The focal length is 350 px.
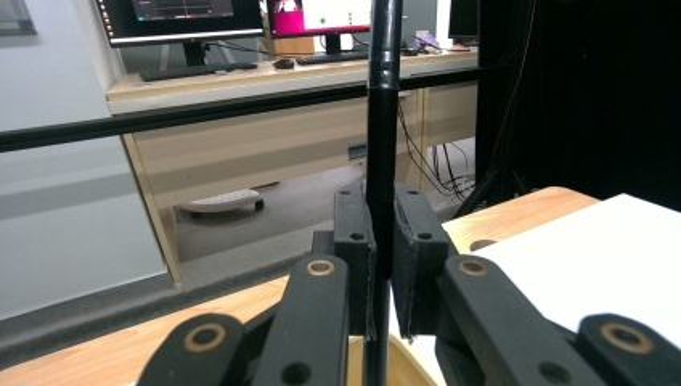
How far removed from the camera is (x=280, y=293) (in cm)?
40.3

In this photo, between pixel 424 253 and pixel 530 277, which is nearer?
pixel 424 253

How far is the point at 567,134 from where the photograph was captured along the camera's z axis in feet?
4.547

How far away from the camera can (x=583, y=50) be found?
4.131 ft

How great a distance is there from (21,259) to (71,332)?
286 millimetres

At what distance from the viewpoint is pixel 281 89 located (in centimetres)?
125.7

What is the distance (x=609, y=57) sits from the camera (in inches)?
46.66

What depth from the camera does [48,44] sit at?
94.7cm

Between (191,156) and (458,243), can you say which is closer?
(458,243)

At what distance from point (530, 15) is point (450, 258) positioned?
55.93 inches

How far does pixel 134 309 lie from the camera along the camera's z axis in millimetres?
1250

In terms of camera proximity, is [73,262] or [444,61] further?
[444,61]

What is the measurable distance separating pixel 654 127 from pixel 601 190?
0.980ft

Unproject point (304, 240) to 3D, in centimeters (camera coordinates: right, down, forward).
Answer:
(-17.4, 22.3, 164.3)

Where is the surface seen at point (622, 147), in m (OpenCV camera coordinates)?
(0.982, -0.160, 1.207)

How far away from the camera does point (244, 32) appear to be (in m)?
1.535

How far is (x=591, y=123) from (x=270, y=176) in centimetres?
125.1

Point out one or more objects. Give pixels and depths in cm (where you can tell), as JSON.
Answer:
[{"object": "monitors", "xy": [180, 16]}, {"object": "desk", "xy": [265, 76], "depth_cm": 124.1}]
